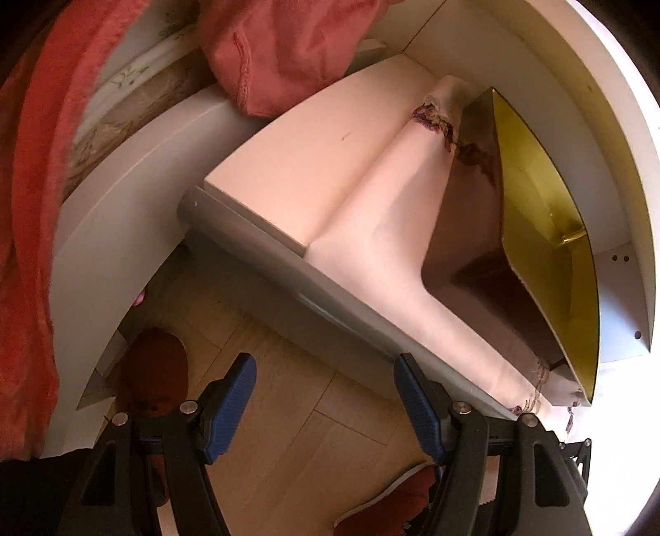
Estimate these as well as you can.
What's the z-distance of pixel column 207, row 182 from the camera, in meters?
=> 0.116 m
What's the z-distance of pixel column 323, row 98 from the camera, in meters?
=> 0.156 m
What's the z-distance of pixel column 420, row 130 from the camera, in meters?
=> 0.160 m
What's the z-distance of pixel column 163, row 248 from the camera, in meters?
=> 0.196 m
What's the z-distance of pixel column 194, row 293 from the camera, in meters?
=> 0.343 m
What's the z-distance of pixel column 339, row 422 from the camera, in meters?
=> 0.373 m
